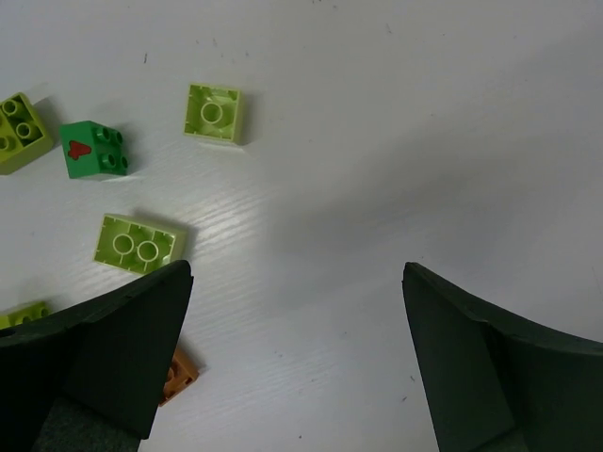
Exchanging the light green brick at (135, 245) with the yellow-green brick at (25, 140), does the yellow-green brick at (25, 140) travel toward the image's left or right side?
Answer: right
If I put my fingers on the left side of the yellow-green brick at (25, 140), from the camera's view, are they between the yellow-green brick at (25, 140) and the light green brick at (135, 245)?
Answer: no
Rejecting the object shown higher in the frame, which of the light green brick at (135, 245) or the dark green brick at (92, 146) would be chosen?
Answer: the light green brick
Should an alarm that triggers when the dark green brick at (92, 146) is left of the gripper in the camera view stay silent?
Answer: no
